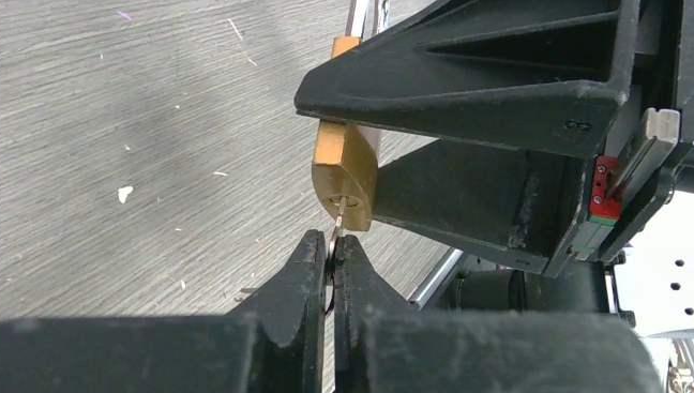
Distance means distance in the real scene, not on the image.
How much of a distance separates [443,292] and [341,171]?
0.346 m

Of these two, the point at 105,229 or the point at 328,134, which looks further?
the point at 105,229

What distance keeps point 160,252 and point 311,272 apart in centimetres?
19.1

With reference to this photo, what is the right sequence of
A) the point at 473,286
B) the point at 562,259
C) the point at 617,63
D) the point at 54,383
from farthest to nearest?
the point at 473,286 → the point at 562,259 → the point at 617,63 → the point at 54,383

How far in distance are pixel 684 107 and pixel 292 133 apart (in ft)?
0.932

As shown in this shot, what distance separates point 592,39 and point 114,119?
0.247 meters

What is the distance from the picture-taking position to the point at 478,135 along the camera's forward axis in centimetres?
11.2

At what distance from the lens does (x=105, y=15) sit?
0.270 m

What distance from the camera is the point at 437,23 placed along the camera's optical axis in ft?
0.417

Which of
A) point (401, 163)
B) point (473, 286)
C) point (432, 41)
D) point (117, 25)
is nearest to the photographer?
point (432, 41)

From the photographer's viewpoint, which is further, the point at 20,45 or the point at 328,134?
the point at 20,45

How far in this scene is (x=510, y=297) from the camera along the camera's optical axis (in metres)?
0.411

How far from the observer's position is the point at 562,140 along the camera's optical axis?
10.2cm

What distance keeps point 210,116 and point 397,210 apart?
0.599ft

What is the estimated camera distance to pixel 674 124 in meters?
0.102

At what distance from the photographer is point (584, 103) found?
0.092 meters

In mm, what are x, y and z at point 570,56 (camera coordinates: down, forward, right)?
(-33, 109, 52)

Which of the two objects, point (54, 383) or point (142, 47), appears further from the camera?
point (142, 47)

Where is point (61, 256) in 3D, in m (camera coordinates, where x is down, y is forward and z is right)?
(0.030, 0.229, -0.145)

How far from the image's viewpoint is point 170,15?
0.303m

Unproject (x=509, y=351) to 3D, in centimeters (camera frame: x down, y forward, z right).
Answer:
(1.1, 3.3, 1.2)

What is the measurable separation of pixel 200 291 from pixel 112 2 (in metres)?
0.185

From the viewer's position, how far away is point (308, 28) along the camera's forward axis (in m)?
0.399
